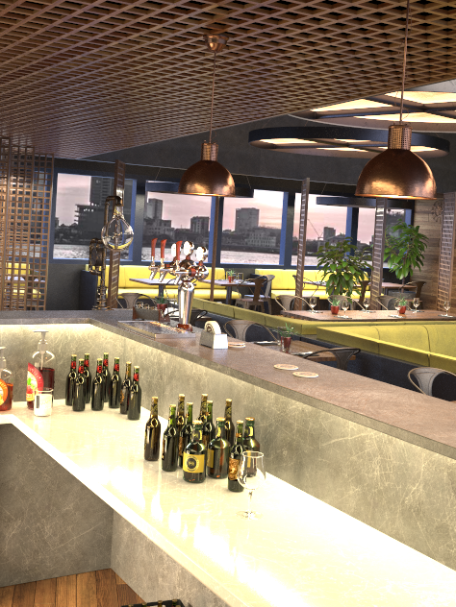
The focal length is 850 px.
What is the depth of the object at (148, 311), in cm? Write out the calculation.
Endpoints: (132, 313), (169, 313)
Physical size ~ 18.3 cm
Apparent size = 169 - 132 = 37 px
Depth = focal length * physical size / apparent size = 850 * 18.3 / 37 = 420.4 cm
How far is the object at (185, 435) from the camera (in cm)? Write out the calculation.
Endpoints: (192, 403), (180, 467)
Physical size ~ 25.9 cm
Apparent size = sqrt((192 - 180)**2 + (467 - 403)**2) = 65 px
Depth = focal length * physical size / apparent size = 850 * 25.9 / 65 = 338.7 cm
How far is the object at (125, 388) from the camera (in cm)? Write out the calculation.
Endpoints: (129, 362), (123, 414)
Physical size ~ 25.9 cm
Apparent size = sqrt((129 - 123)**2 + (414 - 362)**2) = 52 px
Depth = focal length * physical size / apparent size = 850 * 25.9 / 52 = 423.4 cm
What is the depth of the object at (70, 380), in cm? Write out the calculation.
Endpoints: (74, 354), (67, 405)
Physical size ~ 26.1 cm
Apparent size = sqrt((74 - 67)**2 + (405 - 354)**2) = 51 px
Depth = focal length * physical size / apparent size = 850 * 26.1 / 51 = 435.0 cm
